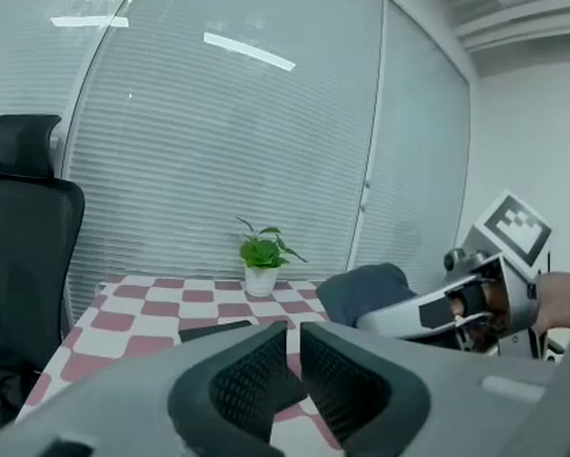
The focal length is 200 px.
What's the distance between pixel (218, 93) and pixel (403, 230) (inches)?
40.9
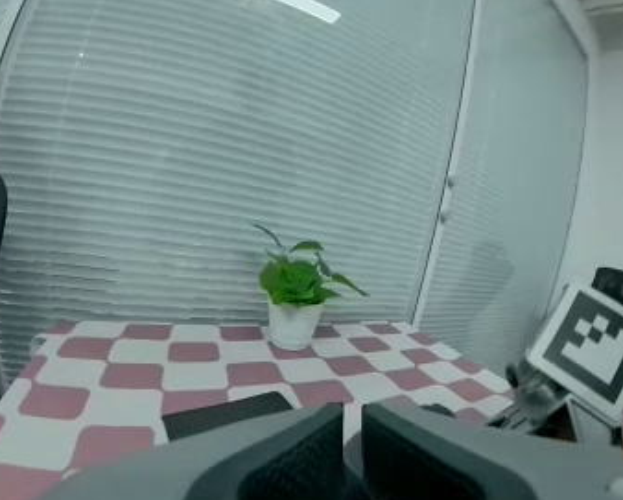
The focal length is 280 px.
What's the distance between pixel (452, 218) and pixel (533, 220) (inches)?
21.7
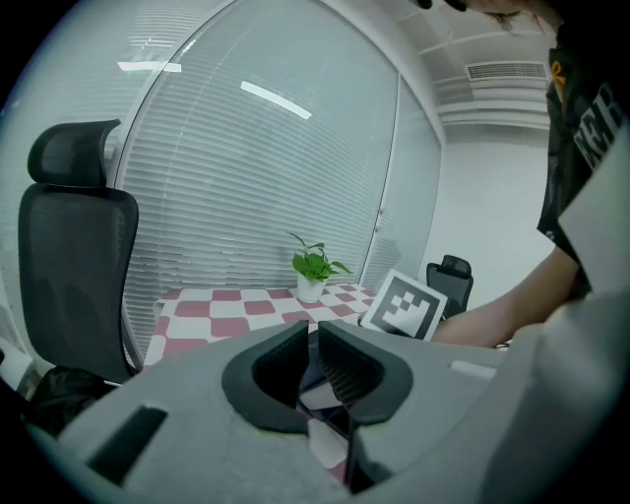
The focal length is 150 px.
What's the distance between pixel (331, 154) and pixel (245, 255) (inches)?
20.5
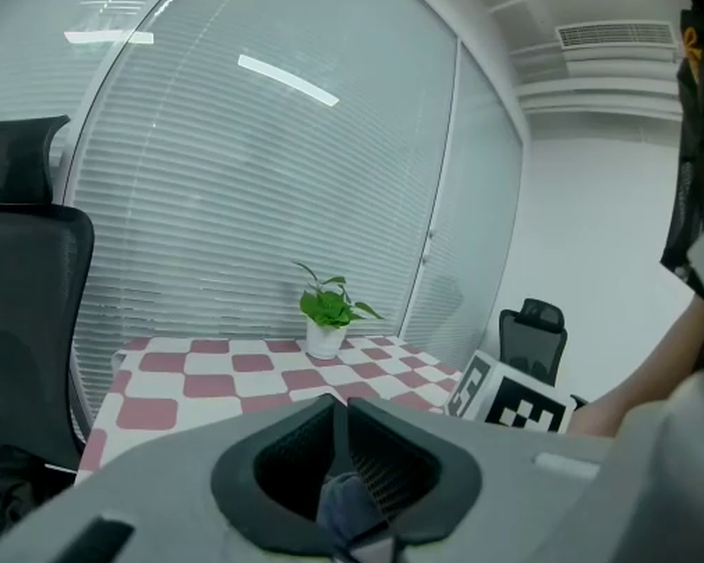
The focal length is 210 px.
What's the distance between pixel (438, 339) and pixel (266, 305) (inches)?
35.7
